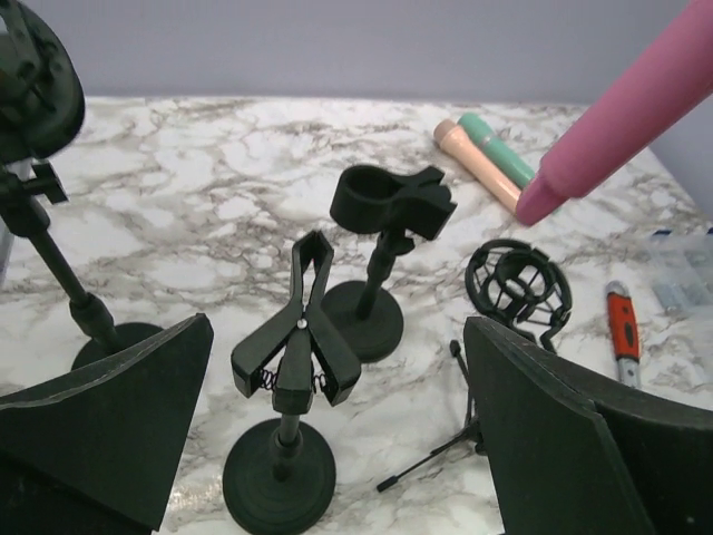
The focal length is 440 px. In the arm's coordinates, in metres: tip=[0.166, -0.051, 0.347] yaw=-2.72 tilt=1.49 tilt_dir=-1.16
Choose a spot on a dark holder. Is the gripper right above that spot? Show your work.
Dark holder: at (279, 501)
Spot straight below the gripper: (329, 362)
Offset right in the picture ≈ -0.009 m
Offset up in the picture ≈ -0.010 m
Picture right, in the arm's axes = (cos(yaw), sin(yaw)) = (cos(-2.72), sin(-2.72)) = (-0.912, -0.409)
Picture up, in the arm's axes = (-sin(yaw), cos(yaw)) = (0.409, -0.912)
Move = offset right · picture right + offset up · picture up = -0.009 · (-0.912, -0.409) + (-0.010) · (0.409, -0.912) = (0.004, 0.013) m
Target = tip + move = (0.166, -0.051) + (0.004, 0.013) = (0.170, -0.038) m
Distance to move = √(0.004² + 0.013²) = 0.014 m
Lined up (within 0.02 m)? 0.014 < 0.02, so yes
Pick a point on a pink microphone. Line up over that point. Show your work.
Pink microphone: at (666, 83)
Spot straight below the gripper: (329, 362)
Offset right in the picture ≈ 0.122 m
Offset up in the picture ≈ 0.094 m
Picture right, in the arm's axes = (cos(yaw), sin(yaw)) = (cos(-2.72), sin(-2.72)) = (-0.912, -0.409)
Picture up, in the arm's axes = (-sin(yaw), cos(yaw)) = (0.409, -0.912)
Move = offset right · picture right + offset up · picture up = 0.122 · (-0.912, -0.409) + 0.094 · (0.409, -0.912) = (-0.073, -0.136) m
Target = tip + move = (0.166, -0.051) + (-0.073, -0.136) = (0.093, -0.187) m
Distance to move = √((-0.073)² + (-0.136)²) = 0.154 m
Lined up before moving (within 0.02 m)? 0.154 ≥ 0.02, so no
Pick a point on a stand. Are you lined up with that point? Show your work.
Stand: at (40, 95)
Spot straight below the gripper: (329, 362)
Offset right in the picture ≈ -0.165 m
Offset up in the picture ≈ 0.144 m
Picture right, in the arm's axes = (cos(yaw), sin(yaw)) = (cos(-2.72), sin(-2.72)) = (-0.912, -0.409)
Picture up, in the arm's axes = (-sin(yaw), cos(yaw)) = (0.409, -0.912)
Move = offset right · picture right + offset up · picture up = -0.165 · (-0.912, -0.409) + 0.144 · (0.409, -0.912) = (0.209, -0.064) m
Target = tip + move = (0.166, -0.051) + (0.209, -0.064) = (0.375, -0.115) m
Distance to move = √(0.209² + (-0.064)²) = 0.219 m
Lined up (within 0.02 m)? 0.219 ≥ 0.02, so no
